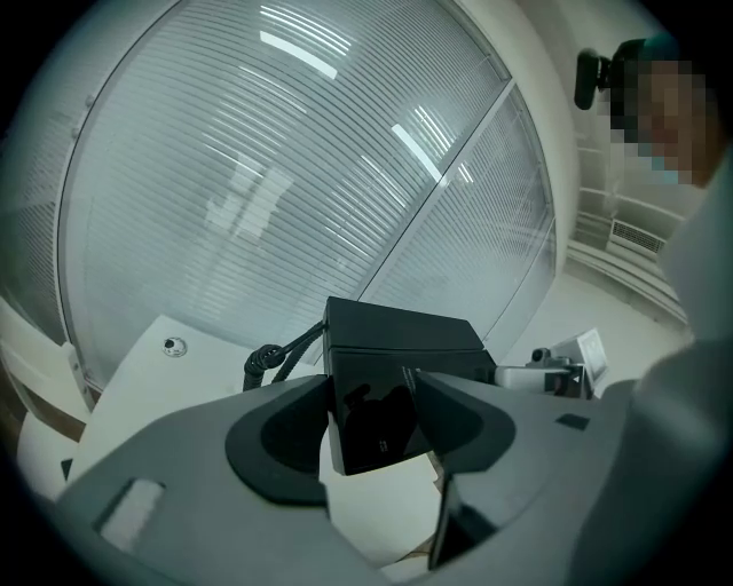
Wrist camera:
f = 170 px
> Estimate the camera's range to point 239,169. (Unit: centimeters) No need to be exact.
30 centimeters
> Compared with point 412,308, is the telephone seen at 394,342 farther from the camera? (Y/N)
N
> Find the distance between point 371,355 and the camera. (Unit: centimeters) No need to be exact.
10 centimeters
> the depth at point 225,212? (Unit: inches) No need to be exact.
13 inches
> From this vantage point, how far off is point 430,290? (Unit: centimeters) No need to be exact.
68 centimeters
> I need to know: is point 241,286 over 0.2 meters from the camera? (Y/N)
Y
